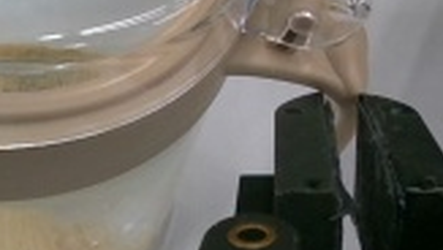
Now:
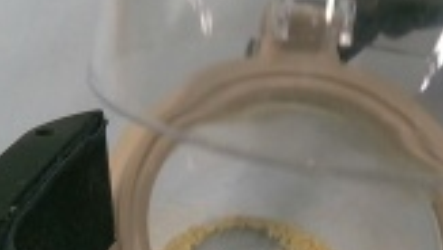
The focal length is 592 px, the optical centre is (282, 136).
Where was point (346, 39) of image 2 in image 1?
out of view
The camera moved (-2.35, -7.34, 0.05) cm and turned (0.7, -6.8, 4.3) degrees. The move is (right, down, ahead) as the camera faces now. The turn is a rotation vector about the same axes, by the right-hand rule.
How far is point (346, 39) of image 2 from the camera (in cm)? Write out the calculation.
In image 1: out of view, so can't triangulate
Depth by eye ≈ 10.3 cm
